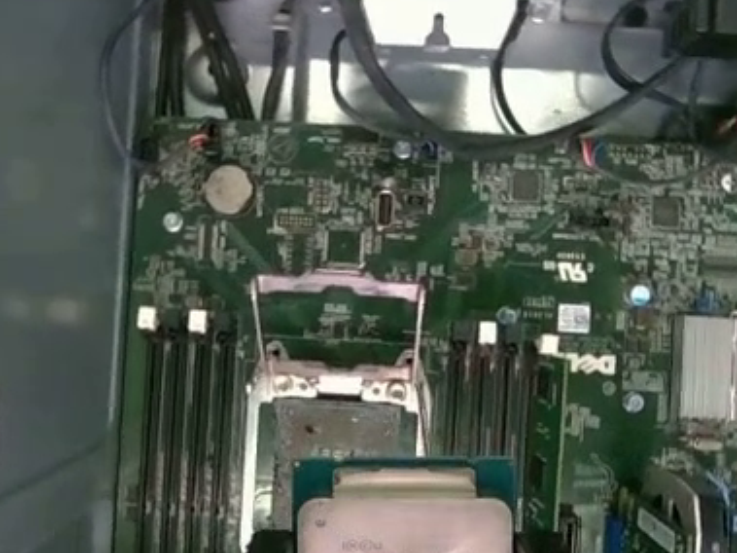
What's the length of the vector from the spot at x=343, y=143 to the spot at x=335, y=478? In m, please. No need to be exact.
0.19 metres
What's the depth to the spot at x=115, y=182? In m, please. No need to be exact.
0.30 metres
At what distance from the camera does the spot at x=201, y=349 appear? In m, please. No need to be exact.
0.32 metres
